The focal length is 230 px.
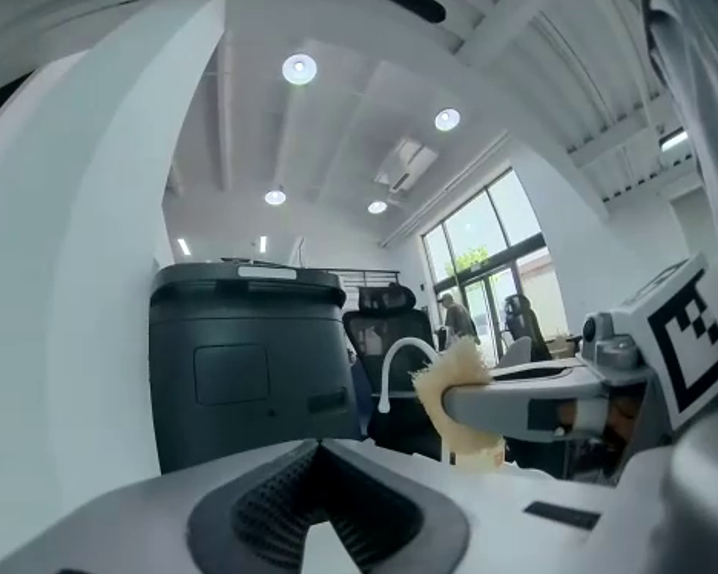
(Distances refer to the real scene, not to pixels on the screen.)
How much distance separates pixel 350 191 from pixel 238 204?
10.028 ft

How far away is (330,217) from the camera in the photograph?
691.1 cm

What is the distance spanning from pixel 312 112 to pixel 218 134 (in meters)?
2.018

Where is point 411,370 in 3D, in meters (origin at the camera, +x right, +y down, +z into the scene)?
(0.266, 0.397, 1.079)

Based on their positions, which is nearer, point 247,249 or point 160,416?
point 160,416

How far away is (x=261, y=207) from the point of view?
19.333ft

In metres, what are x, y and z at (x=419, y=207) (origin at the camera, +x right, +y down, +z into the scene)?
(1.637, -2.124, 6.253)

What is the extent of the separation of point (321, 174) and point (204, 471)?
6.494 meters

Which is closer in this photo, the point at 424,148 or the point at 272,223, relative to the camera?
the point at 424,148

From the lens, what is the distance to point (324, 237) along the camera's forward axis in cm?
677.6

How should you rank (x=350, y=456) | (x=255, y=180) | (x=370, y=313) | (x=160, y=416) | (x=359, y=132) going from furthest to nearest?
1. (x=255, y=180)
2. (x=359, y=132)
3. (x=370, y=313)
4. (x=160, y=416)
5. (x=350, y=456)

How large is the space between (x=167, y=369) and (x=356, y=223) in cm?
737.8

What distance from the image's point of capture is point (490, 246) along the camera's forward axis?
17.708 ft

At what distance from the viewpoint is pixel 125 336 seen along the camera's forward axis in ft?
0.729

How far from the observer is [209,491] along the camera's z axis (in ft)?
0.144

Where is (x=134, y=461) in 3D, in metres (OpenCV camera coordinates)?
(-0.301, 0.230, 0.166)

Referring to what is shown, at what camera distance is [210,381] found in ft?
1.241

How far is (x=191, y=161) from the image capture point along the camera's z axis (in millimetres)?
4375

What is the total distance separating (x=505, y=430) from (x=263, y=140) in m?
6.001

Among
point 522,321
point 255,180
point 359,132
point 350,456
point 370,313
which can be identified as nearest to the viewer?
point 350,456

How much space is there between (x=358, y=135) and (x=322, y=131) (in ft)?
2.515

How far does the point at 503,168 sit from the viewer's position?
182.62 inches
